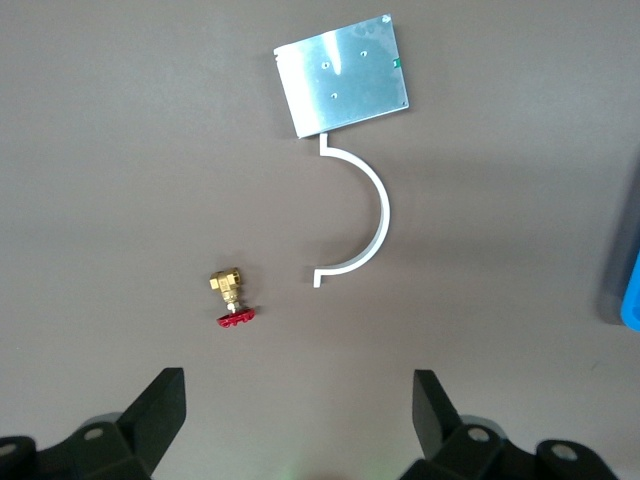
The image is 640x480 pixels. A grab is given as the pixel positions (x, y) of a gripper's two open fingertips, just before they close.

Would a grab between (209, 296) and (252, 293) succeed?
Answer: Yes

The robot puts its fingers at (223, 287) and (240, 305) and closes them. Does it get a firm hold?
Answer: No

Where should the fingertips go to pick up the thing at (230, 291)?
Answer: [[217, 296], [245, 292]]

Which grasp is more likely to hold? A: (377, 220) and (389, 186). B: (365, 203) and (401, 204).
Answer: B

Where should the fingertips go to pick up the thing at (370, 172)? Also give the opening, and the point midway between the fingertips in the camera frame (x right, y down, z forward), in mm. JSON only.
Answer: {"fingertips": [[372, 213], [395, 214]], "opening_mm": 30, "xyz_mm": [78, -40, 502]}

